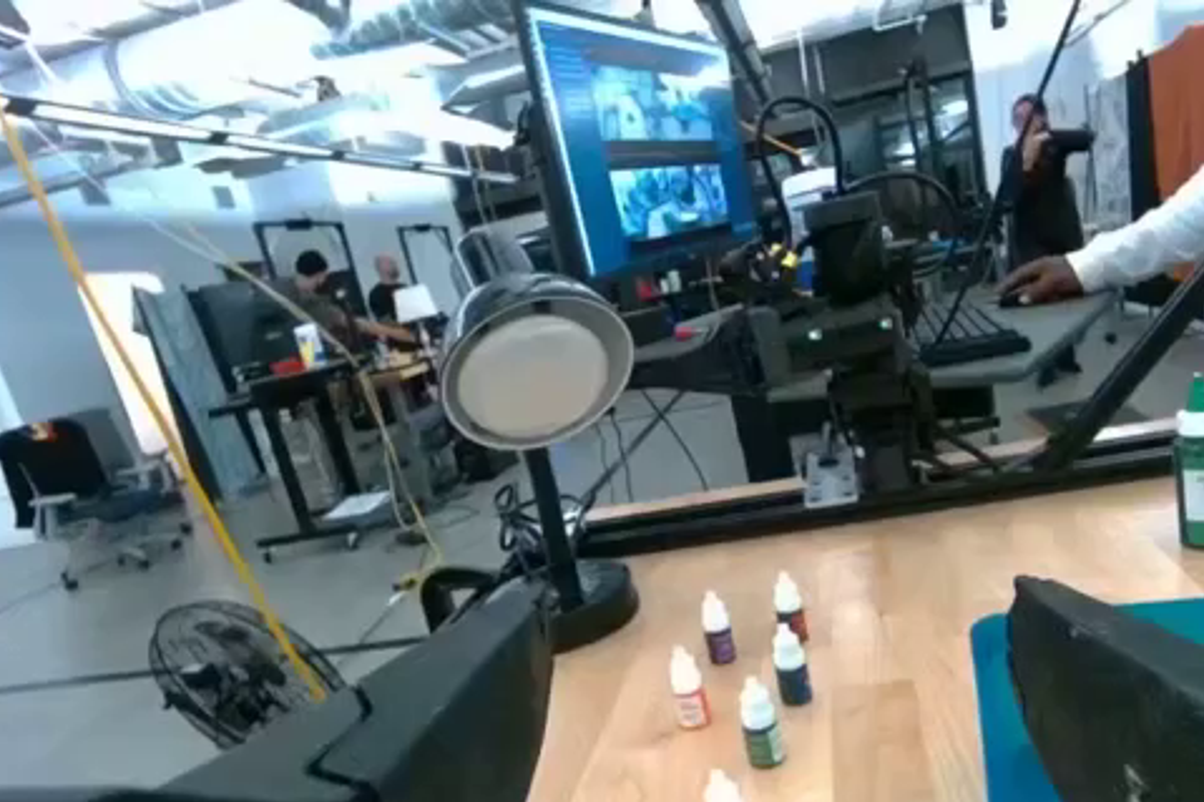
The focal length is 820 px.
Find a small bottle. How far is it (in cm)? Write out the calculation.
Location: (760, 727)
Edge pixels: (751, 676), (768, 768)
Apparent size = √((768 − 751)² + (768 − 676)²) = 94 px
True size ≈ 4.9 cm
Depth = focal length × true size / apparent size = 820 × 4.9 / 94 = 42.7 cm
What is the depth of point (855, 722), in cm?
45.6
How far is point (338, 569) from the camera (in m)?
3.54
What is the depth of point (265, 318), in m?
3.70
